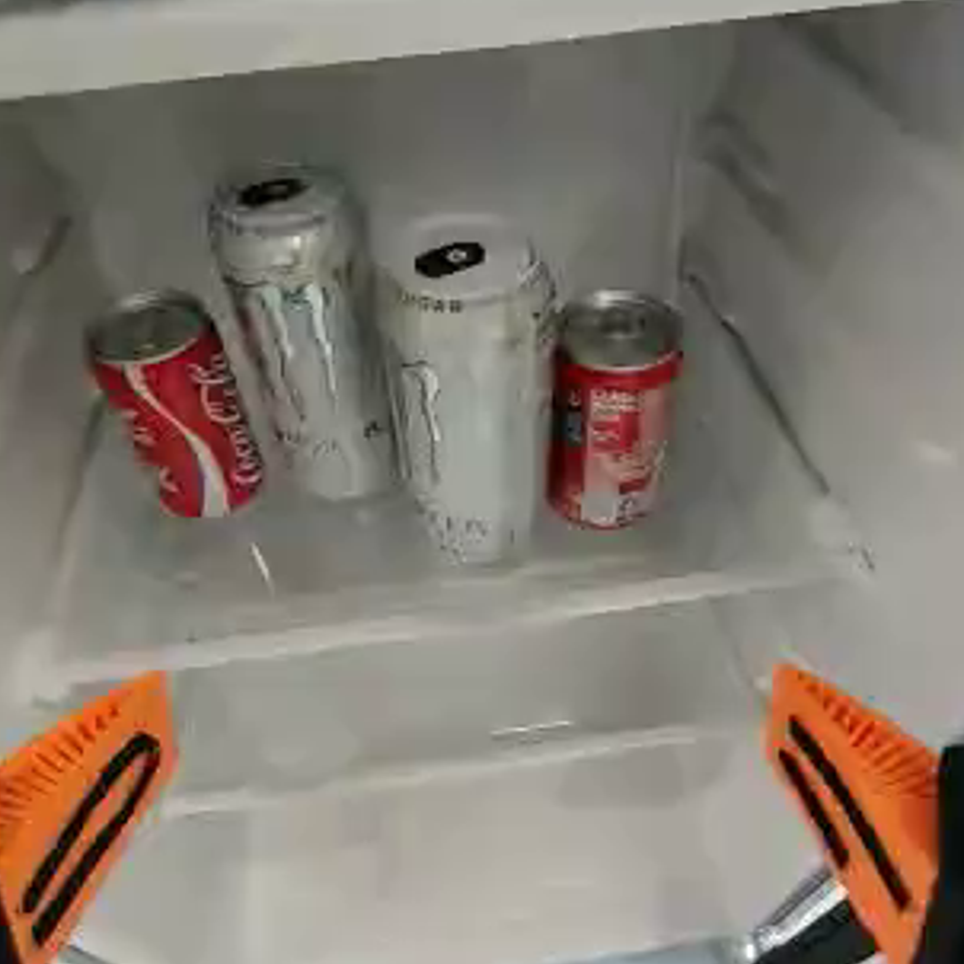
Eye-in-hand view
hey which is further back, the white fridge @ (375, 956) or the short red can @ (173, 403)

the white fridge

